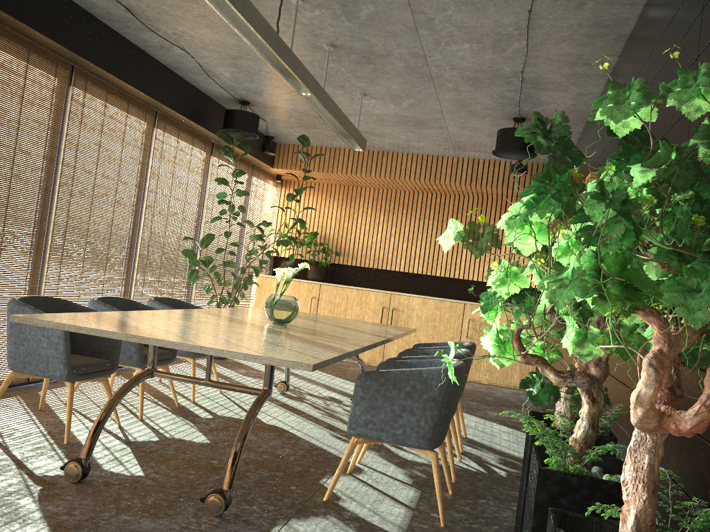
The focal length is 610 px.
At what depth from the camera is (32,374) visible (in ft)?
14.3

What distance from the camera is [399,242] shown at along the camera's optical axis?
1108 centimetres

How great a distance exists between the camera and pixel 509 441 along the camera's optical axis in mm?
6034

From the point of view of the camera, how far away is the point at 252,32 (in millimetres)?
3986

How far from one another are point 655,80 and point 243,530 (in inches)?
133

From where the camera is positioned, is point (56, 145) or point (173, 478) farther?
point (56, 145)

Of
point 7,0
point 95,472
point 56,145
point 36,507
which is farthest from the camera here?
point 56,145

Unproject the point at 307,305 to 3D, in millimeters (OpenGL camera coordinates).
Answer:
(-817, -674, -10572)

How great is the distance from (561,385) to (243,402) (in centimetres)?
474

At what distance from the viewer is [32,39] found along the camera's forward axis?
17.3 ft

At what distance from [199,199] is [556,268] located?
25.5ft

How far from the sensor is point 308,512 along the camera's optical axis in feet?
11.7

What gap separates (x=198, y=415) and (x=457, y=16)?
4.00 m

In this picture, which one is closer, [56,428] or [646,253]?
[646,253]

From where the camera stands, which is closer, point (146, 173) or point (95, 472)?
point (95, 472)

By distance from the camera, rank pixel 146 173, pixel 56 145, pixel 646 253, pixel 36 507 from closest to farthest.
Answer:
pixel 646 253 → pixel 36 507 → pixel 56 145 → pixel 146 173

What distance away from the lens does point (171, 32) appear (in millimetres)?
5868

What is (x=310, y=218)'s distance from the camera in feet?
37.2

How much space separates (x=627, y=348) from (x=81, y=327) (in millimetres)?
2958

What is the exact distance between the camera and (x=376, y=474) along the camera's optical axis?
446 centimetres

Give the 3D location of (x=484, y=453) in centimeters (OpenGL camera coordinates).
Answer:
(115, -166, -545)

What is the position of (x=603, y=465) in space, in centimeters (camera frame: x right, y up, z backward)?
(84, -68, -209)

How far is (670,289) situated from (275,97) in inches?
275
